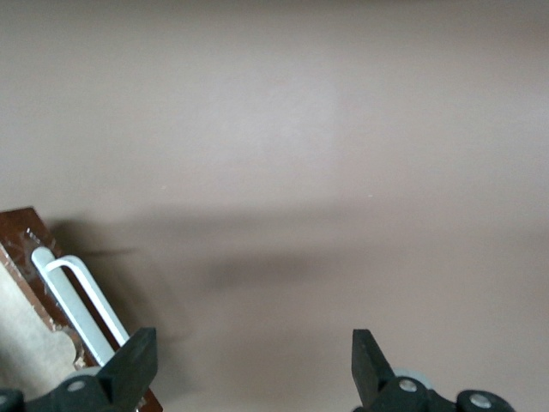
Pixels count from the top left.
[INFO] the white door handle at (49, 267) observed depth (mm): 383
